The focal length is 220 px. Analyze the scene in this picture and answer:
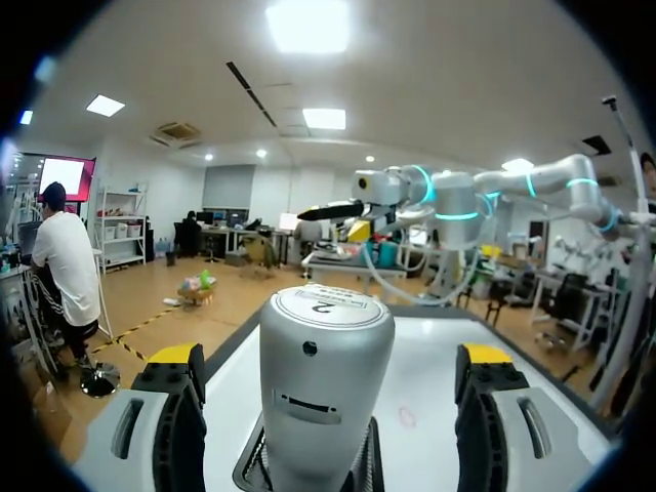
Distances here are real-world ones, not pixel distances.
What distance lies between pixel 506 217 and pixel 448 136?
2554 mm

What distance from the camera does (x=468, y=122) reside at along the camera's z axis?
2.108 m

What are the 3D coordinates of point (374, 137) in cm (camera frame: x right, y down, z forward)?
(71.1, -199.6, 331.9)

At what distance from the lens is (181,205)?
4.401 meters

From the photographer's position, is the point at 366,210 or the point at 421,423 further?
the point at 366,210

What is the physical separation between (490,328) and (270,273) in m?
3.955

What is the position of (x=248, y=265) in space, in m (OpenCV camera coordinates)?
(-1.678, 0.244, 4.079)

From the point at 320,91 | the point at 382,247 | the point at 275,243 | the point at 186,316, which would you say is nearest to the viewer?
the point at 382,247

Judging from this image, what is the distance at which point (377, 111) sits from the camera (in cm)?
245.1

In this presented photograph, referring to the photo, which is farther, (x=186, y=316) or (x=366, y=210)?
(x=186, y=316)

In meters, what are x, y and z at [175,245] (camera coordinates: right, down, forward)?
(-3.866, -0.202, 4.321)

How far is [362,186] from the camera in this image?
0.416 metres

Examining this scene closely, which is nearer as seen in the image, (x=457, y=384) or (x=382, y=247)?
(x=457, y=384)

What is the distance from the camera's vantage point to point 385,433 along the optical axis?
7.28 inches

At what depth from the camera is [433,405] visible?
227 mm

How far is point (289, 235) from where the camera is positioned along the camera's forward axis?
179.67 inches

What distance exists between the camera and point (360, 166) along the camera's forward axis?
4.682 meters

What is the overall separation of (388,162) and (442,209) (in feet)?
14.359

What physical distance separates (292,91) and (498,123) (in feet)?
8.790

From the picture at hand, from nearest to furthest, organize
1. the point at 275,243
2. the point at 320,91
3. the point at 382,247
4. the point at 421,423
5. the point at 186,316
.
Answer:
the point at 421,423 < the point at 382,247 < the point at 186,316 < the point at 320,91 < the point at 275,243

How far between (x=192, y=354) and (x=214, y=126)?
159.01 inches

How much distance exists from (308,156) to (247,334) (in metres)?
4.603

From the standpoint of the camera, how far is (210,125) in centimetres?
276.6
